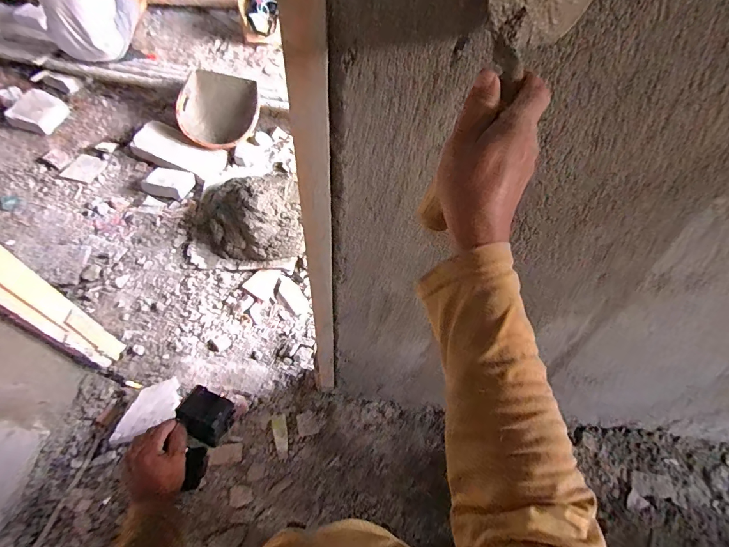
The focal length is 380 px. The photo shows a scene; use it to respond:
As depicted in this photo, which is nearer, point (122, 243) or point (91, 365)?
point (91, 365)

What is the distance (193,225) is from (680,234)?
5.780ft

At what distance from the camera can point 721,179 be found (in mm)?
425

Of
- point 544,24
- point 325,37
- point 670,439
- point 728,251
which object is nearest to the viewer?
point 544,24

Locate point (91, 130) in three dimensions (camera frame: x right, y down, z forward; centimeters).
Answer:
(-147.7, -77.5, 203.7)

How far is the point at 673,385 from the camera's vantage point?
948 millimetres

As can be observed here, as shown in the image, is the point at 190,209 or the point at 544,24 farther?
the point at 190,209

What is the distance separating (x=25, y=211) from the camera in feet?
5.665

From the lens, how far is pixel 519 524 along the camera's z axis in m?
0.244

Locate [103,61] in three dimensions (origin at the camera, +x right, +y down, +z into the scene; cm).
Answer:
(-143.7, -116.9, 207.4)

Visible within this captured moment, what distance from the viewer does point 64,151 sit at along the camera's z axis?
1956 millimetres

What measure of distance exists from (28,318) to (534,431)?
1.284 meters

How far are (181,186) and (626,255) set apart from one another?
1.856m

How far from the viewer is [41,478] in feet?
3.824

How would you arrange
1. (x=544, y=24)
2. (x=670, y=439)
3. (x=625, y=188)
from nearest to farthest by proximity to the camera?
(x=544, y=24), (x=625, y=188), (x=670, y=439)

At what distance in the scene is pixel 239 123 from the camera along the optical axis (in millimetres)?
2196

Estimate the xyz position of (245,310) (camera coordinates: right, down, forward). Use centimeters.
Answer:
(-50.2, 15.7, 158.5)

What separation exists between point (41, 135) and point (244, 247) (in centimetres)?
129.6

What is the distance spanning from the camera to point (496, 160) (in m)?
0.261

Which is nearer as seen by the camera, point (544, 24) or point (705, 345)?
point (544, 24)

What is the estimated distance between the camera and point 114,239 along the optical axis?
171.2 centimetres

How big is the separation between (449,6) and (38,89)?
2590mm

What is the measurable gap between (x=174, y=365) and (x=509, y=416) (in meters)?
1.418
